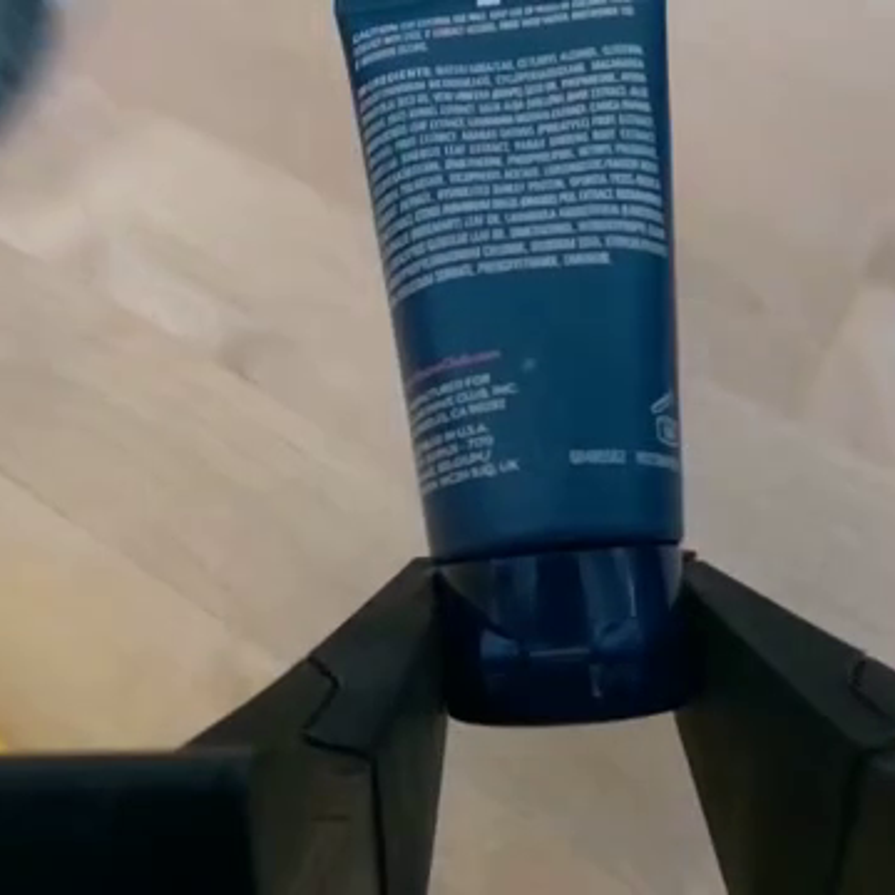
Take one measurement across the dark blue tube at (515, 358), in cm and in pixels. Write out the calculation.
Physical span: about 3.1 cm
Opposite edges: (402, 364), (675, 351)
Apparent span = sqrt((675 - 402)^2 + (364 - 351)^2) = 273 px
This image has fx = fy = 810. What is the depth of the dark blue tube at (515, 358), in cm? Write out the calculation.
Distance = focal length * physical span / apparent span = 810 * 3.1 / 273 = 9.2 cm
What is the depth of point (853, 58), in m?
0.182
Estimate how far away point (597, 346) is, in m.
0.087
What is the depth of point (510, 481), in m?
0.088
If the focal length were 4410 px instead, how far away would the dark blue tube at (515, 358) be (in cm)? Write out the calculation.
Distance = focal length * physical span / apparent span = 4410 * 3.1 / 273 = 50.1 cm
